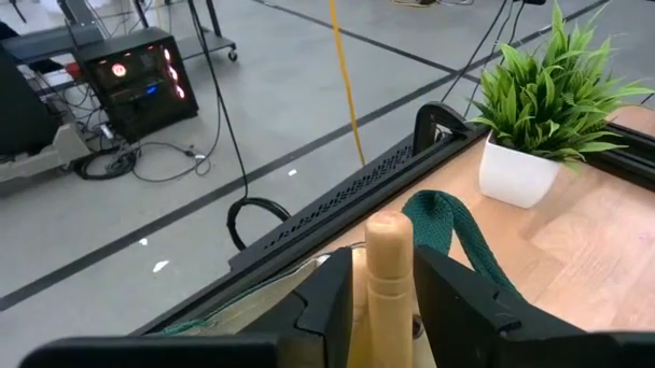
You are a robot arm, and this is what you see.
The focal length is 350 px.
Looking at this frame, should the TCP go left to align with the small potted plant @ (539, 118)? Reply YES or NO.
NO
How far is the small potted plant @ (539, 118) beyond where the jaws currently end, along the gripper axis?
0.188 meters
